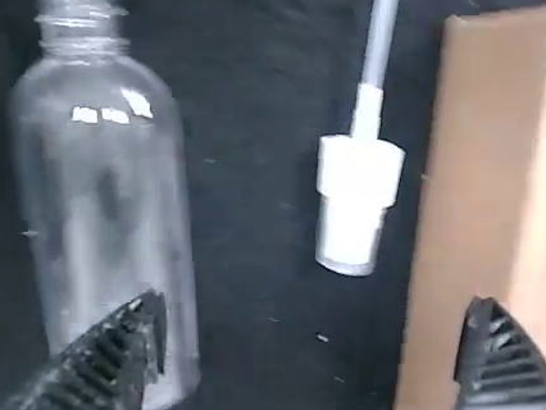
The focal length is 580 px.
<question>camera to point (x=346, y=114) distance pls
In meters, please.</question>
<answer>About 0.196 m</answer>
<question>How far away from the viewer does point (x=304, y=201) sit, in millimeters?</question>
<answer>About 199 mm</answer>
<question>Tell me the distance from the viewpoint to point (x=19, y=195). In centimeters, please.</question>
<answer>About 17.2 cm</answer>
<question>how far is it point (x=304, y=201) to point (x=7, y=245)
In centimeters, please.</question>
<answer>About 9.7 cm</answer>
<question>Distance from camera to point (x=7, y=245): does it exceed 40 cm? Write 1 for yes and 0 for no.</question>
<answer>0</answer>
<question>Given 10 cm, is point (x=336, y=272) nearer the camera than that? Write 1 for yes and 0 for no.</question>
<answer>0</answer>
